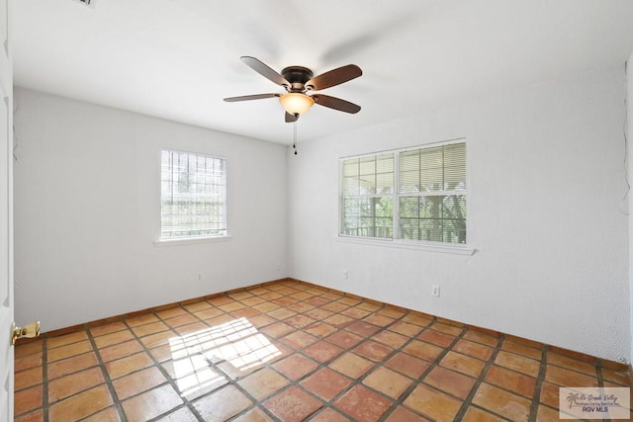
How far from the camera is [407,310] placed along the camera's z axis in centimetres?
364

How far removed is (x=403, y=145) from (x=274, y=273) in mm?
2953

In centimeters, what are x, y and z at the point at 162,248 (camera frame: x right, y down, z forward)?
(-196, 48, 371)

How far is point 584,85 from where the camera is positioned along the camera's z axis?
2494 mm

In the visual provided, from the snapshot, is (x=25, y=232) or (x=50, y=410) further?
(x=25, y=232)

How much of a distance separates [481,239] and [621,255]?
1.03 meters

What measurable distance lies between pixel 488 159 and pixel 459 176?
0.34 metres

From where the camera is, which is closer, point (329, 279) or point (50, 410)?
point (50, 410)

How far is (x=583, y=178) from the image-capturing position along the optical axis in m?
2.51

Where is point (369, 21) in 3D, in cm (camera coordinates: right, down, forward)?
(33, -119, 182)

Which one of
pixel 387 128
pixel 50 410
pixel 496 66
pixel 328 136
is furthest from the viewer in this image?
pixel 328 136

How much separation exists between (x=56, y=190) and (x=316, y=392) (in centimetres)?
317

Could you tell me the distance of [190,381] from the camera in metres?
2.20

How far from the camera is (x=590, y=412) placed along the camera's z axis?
189 cm

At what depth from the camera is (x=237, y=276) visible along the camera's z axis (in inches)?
178

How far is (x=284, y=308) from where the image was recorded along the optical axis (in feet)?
12.4

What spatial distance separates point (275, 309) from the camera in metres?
3.74

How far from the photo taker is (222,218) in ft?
14.4

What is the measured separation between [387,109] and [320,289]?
2845 mm

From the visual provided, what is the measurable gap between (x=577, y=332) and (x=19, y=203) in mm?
5221

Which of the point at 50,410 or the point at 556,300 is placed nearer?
the point at 50,410

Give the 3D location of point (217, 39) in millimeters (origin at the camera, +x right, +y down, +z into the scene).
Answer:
(-681, -1179, 1996)

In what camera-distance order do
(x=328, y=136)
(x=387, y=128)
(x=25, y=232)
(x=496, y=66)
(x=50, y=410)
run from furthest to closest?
(x=328, y=136) > (x=387, y=128) > (x=25, y=232) > (x=496, y=66) > (x=50, y=410)
